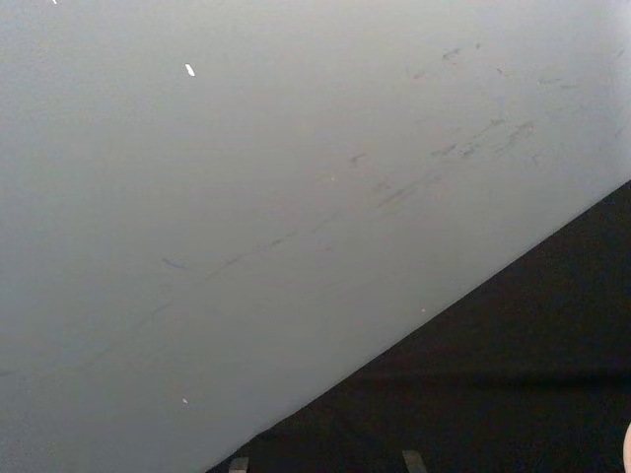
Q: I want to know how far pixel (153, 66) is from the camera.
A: 32.1 cm
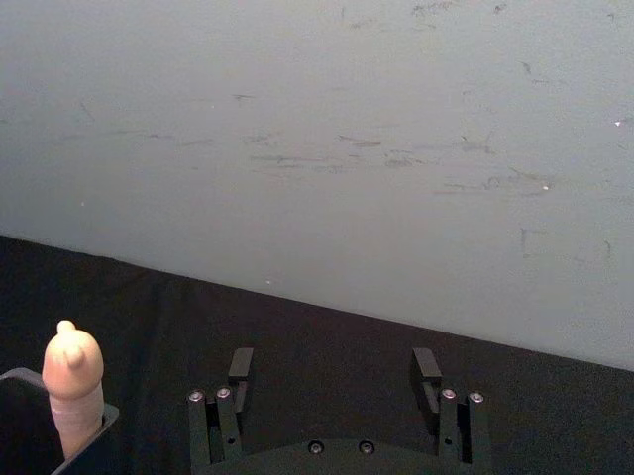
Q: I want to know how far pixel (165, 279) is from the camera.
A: 48.5 cm
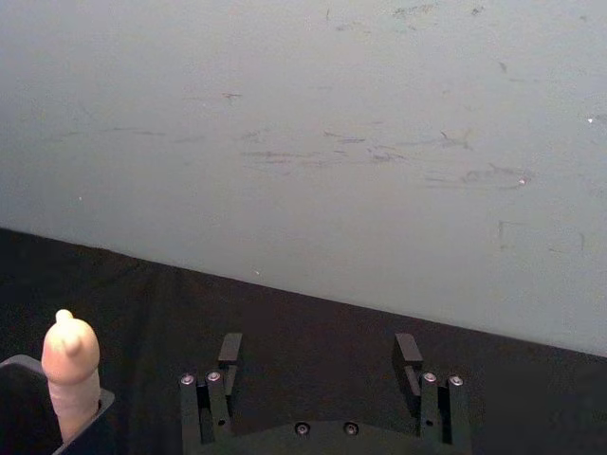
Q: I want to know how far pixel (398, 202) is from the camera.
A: 35.9 cm
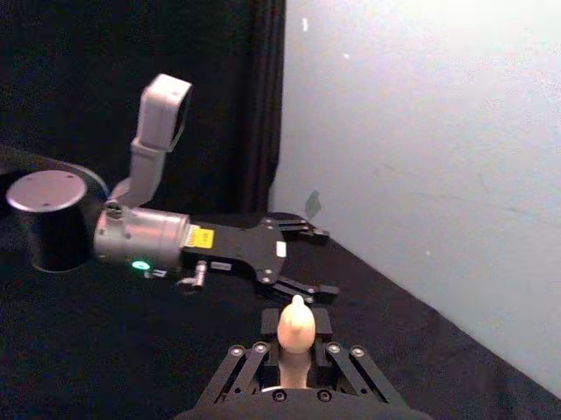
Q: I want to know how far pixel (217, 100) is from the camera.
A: 91.4 cm
